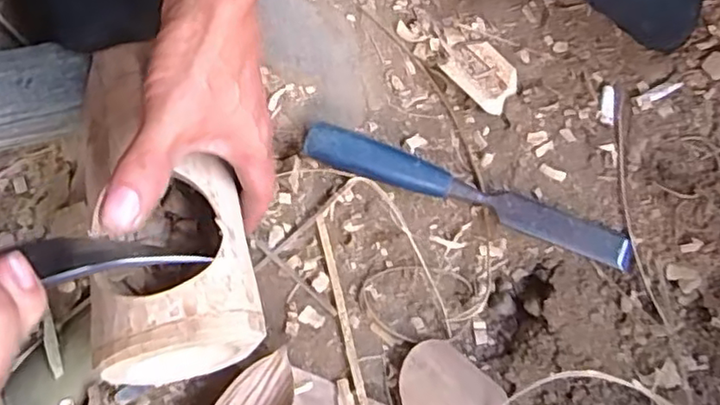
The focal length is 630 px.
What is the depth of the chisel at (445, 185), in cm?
41.7
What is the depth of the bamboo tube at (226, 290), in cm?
34.8
